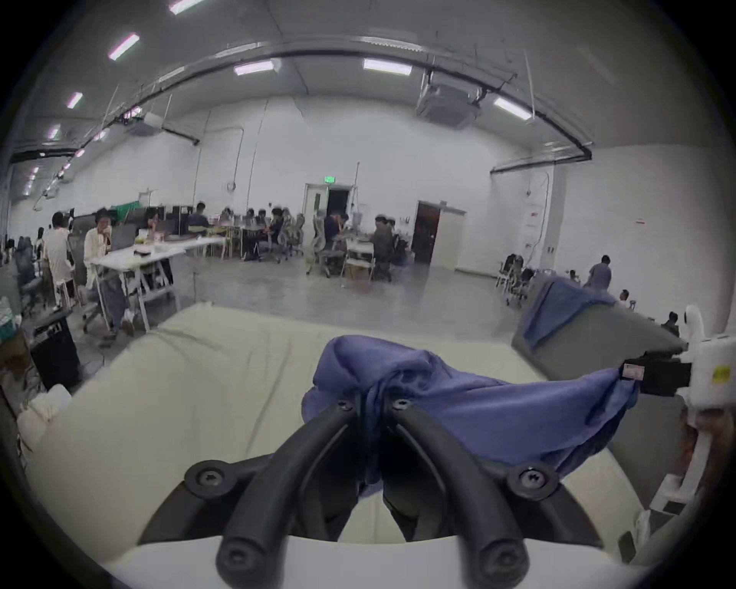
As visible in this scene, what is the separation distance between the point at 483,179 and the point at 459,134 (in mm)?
1786

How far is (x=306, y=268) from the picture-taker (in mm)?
4303

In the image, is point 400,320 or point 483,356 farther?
point 400,320

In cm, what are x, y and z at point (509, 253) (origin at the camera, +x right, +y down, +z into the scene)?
(521.4, -155.1, 690.0)

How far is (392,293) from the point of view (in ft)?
12.177

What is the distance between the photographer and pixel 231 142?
5405mm

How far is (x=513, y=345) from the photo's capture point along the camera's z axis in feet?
3.826

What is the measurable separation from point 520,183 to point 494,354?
8.269 meters

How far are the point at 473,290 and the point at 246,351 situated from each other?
5.295 meters

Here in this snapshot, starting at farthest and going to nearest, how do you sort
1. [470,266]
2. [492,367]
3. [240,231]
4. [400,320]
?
[470,266] → [240,231] → [400,320] → [492,367]

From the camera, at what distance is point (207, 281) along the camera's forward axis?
113.03 inches

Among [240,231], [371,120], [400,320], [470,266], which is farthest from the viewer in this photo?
[470,266]

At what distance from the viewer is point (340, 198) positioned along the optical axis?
20.838 ft

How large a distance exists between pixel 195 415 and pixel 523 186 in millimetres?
9434

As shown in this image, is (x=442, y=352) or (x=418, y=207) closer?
(x=442, y=352)

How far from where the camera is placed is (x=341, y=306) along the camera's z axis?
9.478ft

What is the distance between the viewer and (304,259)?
501.4cm

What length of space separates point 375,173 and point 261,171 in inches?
147.60

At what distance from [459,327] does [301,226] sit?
438.5 centimetres

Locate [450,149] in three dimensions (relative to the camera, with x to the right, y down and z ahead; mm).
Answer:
(2698, -4800, 5850)

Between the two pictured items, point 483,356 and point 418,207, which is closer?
point 483,356

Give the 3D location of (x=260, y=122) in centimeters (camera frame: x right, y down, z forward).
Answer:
(-364.5, -586.2, 528.7)

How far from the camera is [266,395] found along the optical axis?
59.2cm
